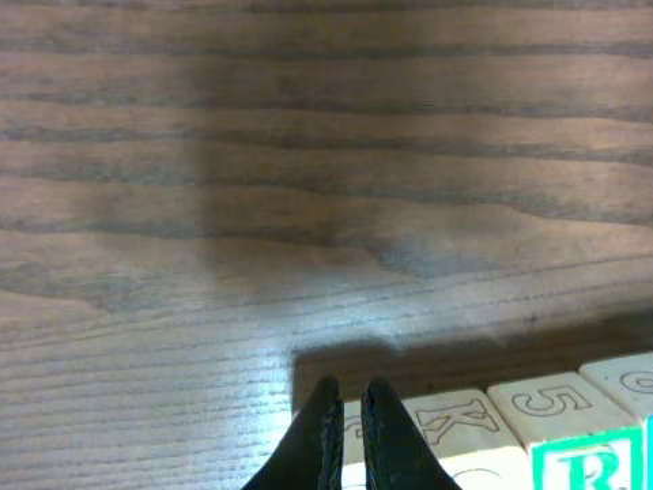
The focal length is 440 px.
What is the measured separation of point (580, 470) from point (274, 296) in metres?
0.093

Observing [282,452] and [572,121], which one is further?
[572,121]

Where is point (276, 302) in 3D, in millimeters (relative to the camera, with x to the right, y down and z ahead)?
(-14, 17, 130)

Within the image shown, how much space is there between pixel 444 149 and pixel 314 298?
2.23 inches

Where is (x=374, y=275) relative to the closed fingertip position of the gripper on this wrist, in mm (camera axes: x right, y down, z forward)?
(10, -25, 34)

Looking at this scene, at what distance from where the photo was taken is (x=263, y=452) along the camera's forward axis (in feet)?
0.452

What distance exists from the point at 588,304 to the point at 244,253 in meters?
0.106

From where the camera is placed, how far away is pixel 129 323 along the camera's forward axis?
130 millimetres

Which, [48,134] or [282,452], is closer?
[282,452]

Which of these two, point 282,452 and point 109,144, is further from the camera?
point 109,144

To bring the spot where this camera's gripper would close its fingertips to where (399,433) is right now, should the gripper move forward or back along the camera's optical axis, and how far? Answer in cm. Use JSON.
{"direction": "back", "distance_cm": 2.8}

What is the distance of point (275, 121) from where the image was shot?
121 mm

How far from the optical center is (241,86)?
0.392ft

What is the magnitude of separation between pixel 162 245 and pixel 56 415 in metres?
0.061

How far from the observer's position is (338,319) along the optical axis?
13.1 centimetres

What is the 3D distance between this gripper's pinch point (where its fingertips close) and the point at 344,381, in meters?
0.040

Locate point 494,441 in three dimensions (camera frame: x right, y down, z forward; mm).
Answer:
(43, 50, 111)

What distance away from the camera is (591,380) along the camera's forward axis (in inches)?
5.05

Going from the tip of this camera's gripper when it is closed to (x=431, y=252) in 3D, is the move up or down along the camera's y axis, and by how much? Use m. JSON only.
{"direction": "up", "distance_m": 0.032}

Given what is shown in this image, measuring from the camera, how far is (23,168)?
12.2 centimetres

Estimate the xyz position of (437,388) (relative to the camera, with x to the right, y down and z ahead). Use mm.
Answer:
(35, 45, 136)

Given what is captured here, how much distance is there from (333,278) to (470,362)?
1.98 inches

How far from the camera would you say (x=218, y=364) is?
0.435 ft

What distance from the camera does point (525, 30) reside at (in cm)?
11.8
